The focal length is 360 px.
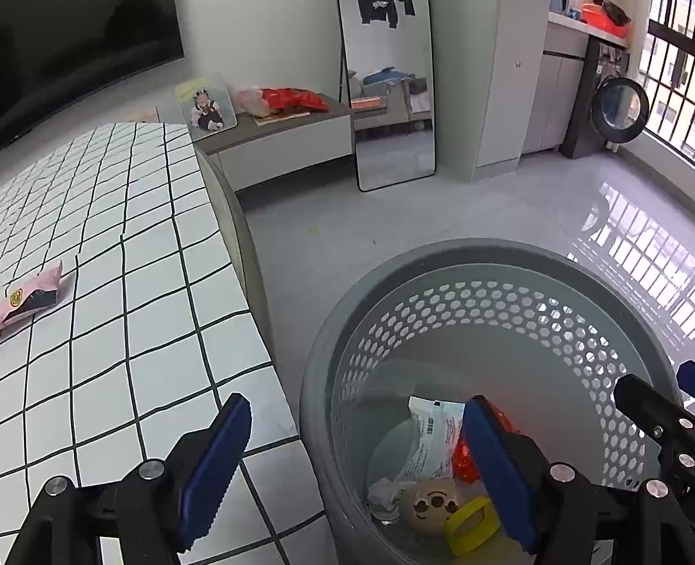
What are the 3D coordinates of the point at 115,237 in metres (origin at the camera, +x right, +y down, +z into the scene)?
(-0.193, -0.040, 0.251)

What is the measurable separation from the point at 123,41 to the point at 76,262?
1.167 meters

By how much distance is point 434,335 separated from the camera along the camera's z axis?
0.319 meters

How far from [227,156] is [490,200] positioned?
112.5 centimetres

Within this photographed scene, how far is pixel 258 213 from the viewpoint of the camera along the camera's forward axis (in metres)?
1.463

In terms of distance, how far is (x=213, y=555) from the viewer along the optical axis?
0.107m

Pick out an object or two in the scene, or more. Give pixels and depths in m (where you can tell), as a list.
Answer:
- crumpled white paper [384, 491]: 0.339 m
- pink wrapper [17, 305]
- tiled table [125, 325]: 0.190 m
- grey perforated basket [492, 279]: 0.280 m

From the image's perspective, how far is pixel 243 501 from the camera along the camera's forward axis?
12.4 centimetres

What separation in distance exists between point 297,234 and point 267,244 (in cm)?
12.3

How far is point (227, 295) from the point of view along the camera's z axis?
20.0 cm

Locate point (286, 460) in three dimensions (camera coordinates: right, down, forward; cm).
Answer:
(-2.7, 7.8, 14.2)

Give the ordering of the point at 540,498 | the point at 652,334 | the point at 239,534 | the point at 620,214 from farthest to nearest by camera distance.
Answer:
the point at 620,214
the point at 652,334
the point at 239,534
the point at 540,498

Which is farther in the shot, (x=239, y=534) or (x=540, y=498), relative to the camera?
(x=239, y=534)

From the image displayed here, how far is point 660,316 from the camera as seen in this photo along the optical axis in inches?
41.58

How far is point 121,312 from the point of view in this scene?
0.197 meters

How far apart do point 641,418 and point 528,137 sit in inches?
77.66

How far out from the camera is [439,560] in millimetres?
288

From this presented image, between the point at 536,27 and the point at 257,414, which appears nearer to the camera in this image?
the point at 257,414
